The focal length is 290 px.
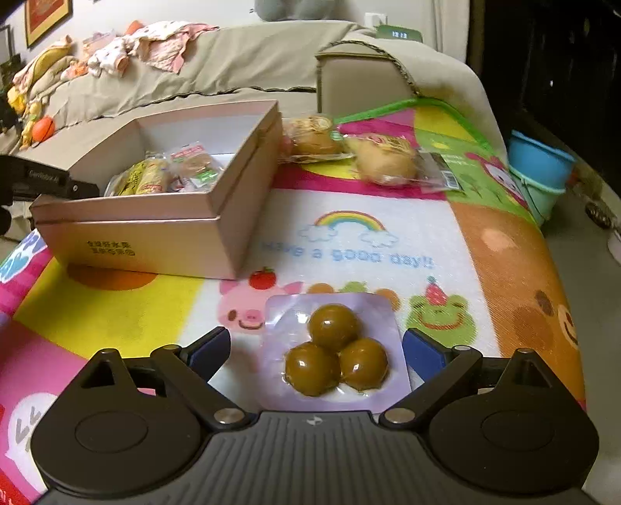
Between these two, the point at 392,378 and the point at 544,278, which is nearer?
the point at 392,378

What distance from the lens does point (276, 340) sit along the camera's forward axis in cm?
15.3

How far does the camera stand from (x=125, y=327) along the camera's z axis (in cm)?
15.3

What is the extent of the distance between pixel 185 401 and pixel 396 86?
41.9 cm

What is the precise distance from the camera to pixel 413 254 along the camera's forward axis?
198mm

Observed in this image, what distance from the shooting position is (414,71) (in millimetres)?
310

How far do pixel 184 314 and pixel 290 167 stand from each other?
0.616 ft

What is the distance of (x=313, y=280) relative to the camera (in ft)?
0.599

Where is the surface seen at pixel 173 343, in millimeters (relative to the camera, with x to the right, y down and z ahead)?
(-81, 47, 149)

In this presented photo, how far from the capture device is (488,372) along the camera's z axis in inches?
3.03

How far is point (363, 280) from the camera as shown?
7.18 inches

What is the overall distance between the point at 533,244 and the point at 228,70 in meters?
1.054

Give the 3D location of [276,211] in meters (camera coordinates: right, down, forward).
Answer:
(-0.031, -0.041, 0.234)

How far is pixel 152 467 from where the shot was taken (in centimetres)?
3.6

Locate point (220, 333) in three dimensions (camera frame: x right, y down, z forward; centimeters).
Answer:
(-4.0, 3.0, 11.5)

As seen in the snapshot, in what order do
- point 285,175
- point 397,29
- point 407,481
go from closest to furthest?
1. point 407,481
2. point 285,175
3. point 397,29

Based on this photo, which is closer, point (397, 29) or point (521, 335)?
point (521, 335)

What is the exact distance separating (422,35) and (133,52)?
1114 mm

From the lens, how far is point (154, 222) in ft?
0.489

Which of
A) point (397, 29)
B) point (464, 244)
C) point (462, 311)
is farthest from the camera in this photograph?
point (397, 29)

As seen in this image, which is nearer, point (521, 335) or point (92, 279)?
point (521, 335)

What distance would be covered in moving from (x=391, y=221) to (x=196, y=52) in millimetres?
1072

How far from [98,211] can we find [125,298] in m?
0.063
